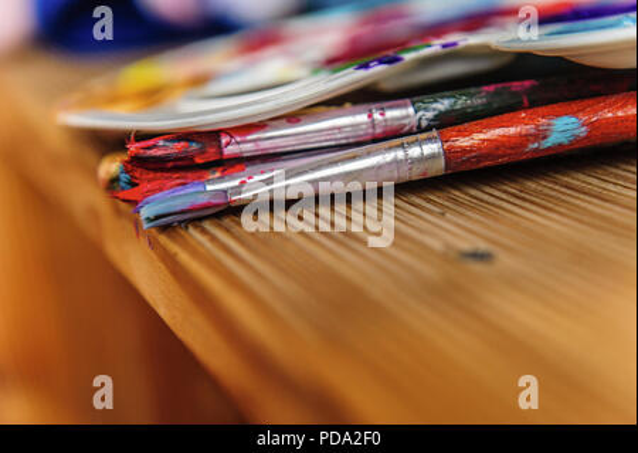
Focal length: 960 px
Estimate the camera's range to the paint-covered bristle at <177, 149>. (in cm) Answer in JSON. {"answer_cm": 16.5}
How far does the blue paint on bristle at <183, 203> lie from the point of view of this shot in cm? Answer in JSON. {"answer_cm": 16.0}
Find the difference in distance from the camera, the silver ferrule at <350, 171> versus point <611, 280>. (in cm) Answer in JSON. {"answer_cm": 2.9}
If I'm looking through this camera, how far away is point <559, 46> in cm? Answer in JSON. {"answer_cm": 16.2}
